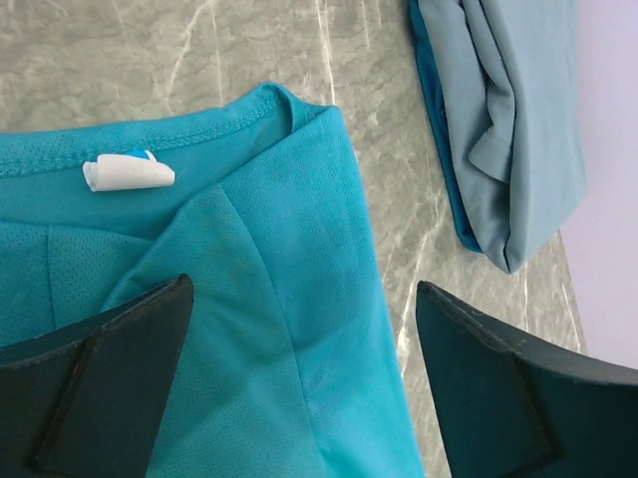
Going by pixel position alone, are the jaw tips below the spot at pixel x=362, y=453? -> no
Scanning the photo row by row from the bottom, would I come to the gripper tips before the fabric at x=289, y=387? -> no
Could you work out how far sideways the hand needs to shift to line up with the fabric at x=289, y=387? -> 0.6 centimeters to the left
